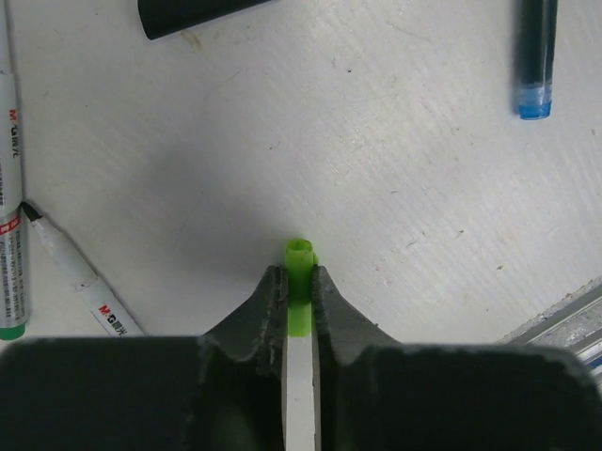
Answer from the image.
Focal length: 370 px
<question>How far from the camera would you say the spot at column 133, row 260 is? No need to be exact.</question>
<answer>Its depth is about 14 centimetres.</answer>
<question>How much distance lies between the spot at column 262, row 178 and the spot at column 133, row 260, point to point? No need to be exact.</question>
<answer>approx 6 centimetres</answer>
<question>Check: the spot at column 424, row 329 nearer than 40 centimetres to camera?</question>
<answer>Yes.</answer>
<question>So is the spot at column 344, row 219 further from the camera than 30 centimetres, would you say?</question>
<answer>No.</answer>
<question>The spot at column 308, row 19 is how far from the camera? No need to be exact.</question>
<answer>11 centimetres, roughly.</answer>
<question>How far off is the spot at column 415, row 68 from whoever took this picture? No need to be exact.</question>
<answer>Approximately 12 centimetres.</answer>
